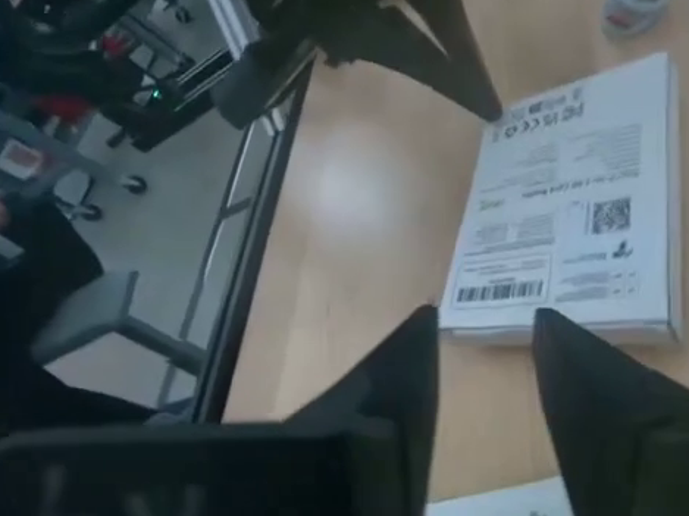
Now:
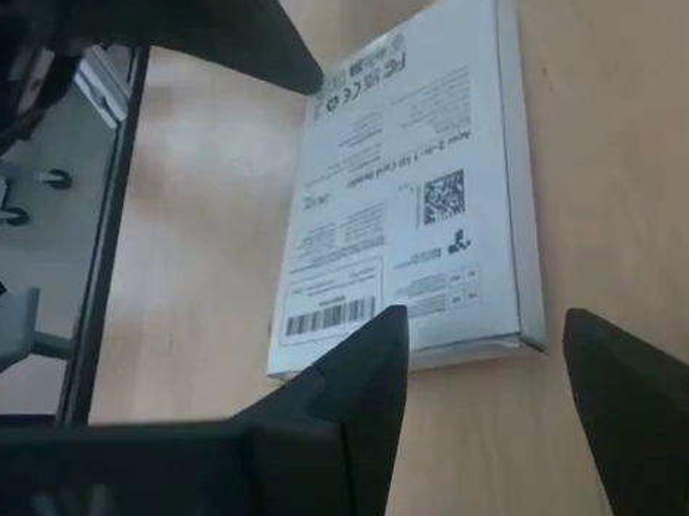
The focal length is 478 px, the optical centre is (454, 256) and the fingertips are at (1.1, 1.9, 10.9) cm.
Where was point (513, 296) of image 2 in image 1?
[665, 294]
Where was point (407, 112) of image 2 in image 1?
[582, 148]
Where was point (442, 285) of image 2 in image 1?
[605, 280]
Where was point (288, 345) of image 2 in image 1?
[457, 309]
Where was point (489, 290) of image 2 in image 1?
[646, 288]
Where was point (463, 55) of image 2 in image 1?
[636, 114]
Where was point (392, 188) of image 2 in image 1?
[564, 203]
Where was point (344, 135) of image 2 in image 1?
[521, 158]
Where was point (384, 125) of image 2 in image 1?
[559, 155]
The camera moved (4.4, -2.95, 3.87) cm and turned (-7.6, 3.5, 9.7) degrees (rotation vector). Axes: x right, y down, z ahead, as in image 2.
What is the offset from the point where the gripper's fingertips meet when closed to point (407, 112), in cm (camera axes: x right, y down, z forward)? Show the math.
Match in image 1: (582, 148)
Lens distortion: small
Without the rotation = (582, 148) rotated by (7.6, -3.5, -9.7) degrees = (530, 63)
Shift in x = 530 − 407 = 123 px
Pixels from centre = 530 − 454 = 76 px
Depth = (focal length × move right − pixels from centre × move ahead) ÷ shift = (478 × 4.4 − 76 × 3.87) ÷ 123 = (2103.2 − 294.12) ÷ 123 = 1809.08 ÷ 123 = 14.7 cm
Right of the camera = (x − centre x) × depth ÷ focal length = (407 − 454) × 14.7 ÷ 478 = -1.4 cm
Down from the camera = (y − centre y) × depth ÷ focal length = (112 − 256) × 14.7 ÷ 478 = -4.4 cm
Offset = (right, down, depth) − fingertips = (-1.4, -4.4, 14.7) − (1.1, 1.9, 10.9) = (-2.5, -6.3, 3.8) cm
Is that point where the fingertips would close? no
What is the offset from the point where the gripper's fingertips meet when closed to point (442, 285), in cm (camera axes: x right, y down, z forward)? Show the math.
Match in image 1: (605, 280)
Lens distortion: small
Without the rotation = (605, 280) rotated by (7.6, -3.5, -9.7) degrees = (571, 194)
Shift in x = 571 − 442 = 129 px
Pixels from centre = 571 − 454 = 117 px
Depth = (focal length × move right − pixels from centre × move ahead) ÷ shift = (478 × 4.4 − 117 × 3.87) ÷ 129 = (2103.2 − 452.79) ÷ 129 = 1650.41 ÷ 129 = 12.8 cm
Right of the camera = (x − centre x) × depth ÷ focal length = (442 − 454) × 12.8 ÷ 478 = -0.3 cm
Down from the camera = (y − centre y) × depth ÷ focal length = (285 − 256) × 12.8 ÷ 478 = 0.8 cm
Offset = (right, down, depth) − fingertips = (-0.3, 0.8, 12.8) − (1.1, 1.9, 10.9) = (-1.4, -1.1, 1.9) cm
Is that point where the fingertips would close? no
